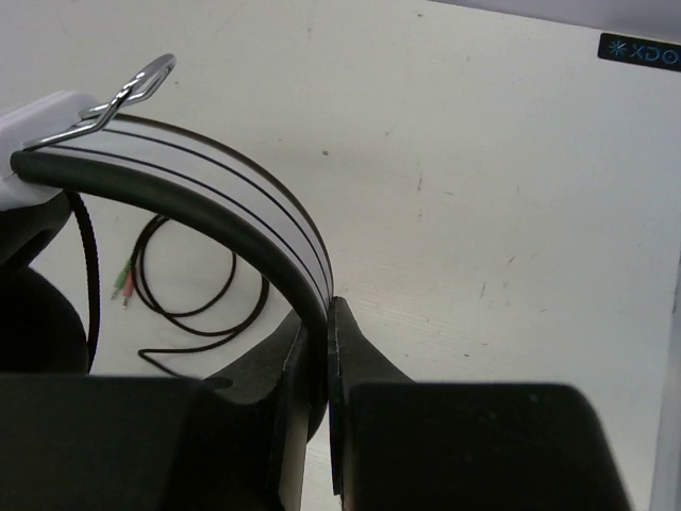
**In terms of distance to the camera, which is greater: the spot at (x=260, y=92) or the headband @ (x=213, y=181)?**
The spot at (x=260, y=92).

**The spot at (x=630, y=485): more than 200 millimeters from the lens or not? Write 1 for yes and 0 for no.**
1

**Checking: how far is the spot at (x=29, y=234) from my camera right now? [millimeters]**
128 millimeters.

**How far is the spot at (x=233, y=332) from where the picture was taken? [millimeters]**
448 millimeters.

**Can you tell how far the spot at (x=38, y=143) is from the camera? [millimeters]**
89 millimeters.

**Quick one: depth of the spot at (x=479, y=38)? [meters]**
0.484 meters.

